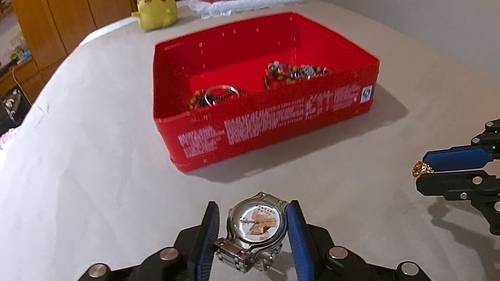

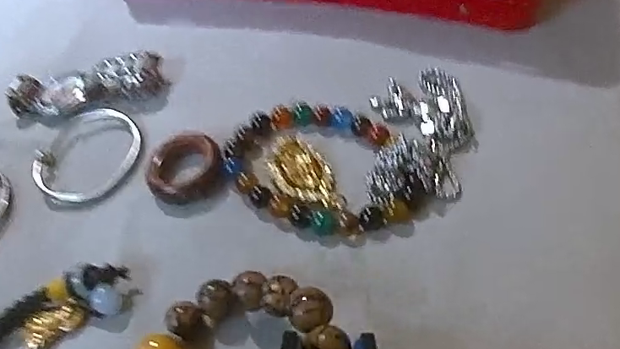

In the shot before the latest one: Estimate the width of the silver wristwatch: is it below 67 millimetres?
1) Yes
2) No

1)

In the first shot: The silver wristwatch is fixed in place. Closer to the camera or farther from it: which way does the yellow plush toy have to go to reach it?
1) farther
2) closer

2)

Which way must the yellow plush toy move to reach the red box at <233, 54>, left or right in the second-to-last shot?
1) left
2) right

2)

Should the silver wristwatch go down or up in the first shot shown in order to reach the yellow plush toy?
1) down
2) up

2)

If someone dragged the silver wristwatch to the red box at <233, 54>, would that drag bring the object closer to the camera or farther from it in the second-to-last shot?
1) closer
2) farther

2)

